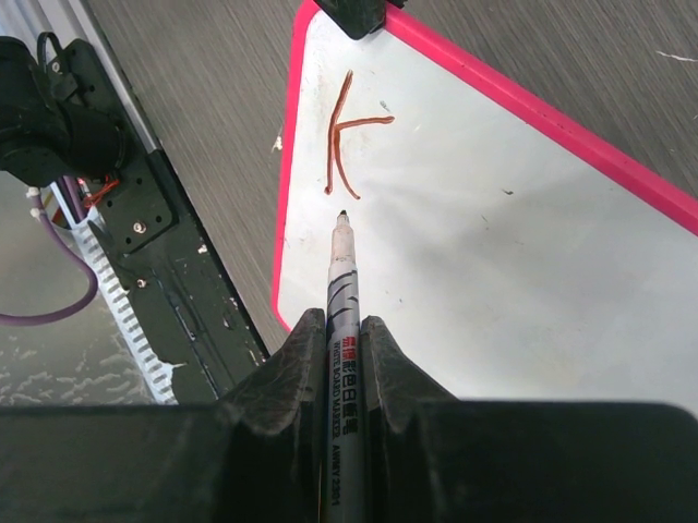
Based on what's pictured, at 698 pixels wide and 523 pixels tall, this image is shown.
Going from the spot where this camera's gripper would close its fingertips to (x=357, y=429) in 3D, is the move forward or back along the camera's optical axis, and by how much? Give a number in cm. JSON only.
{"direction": "back", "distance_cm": 4.7}

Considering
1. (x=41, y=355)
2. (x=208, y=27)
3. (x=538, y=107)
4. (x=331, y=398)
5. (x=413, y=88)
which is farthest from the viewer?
(x=41, y=355)

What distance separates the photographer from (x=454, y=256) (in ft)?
0.61

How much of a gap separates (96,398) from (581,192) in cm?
49.1

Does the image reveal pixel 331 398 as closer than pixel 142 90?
Yes

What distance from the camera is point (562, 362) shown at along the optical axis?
186mm

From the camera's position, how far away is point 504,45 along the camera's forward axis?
340 millimetres

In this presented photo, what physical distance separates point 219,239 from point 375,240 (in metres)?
0.25

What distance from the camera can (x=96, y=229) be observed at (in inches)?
17.68

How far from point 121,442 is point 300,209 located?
0.682ft

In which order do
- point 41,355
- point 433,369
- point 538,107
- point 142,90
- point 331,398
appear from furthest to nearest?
point 41,355
point 142,90
point 433,369
point 538,107
point 331,398

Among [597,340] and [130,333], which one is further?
[130,333]

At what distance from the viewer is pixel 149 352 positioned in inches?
17.74

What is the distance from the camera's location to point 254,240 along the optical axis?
41.3cm

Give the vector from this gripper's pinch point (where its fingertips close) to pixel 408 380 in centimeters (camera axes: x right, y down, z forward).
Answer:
(1.2, 0.3, -5.9)

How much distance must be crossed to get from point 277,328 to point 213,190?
13.5 centimetres

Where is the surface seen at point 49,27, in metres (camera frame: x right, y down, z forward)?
(-0.290, -0.227, 0.460)

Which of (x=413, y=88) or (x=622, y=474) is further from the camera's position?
(x=413, y=88)

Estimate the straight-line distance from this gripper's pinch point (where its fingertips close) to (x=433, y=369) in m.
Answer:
0.12

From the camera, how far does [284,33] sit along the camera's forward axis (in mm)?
389

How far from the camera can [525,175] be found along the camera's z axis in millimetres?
145

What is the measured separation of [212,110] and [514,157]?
0.34 meters

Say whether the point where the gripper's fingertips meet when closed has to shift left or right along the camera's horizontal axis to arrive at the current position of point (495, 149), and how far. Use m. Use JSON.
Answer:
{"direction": "right", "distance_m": 0.047}

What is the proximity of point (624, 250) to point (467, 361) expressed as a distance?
107 millimetres

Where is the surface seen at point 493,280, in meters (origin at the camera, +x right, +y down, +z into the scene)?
(0.056, 0.007, 0.181)

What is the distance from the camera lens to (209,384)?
43.4 centimetres

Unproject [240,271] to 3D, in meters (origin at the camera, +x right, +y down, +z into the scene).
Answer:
(-0.095, 0.009, 0.418)
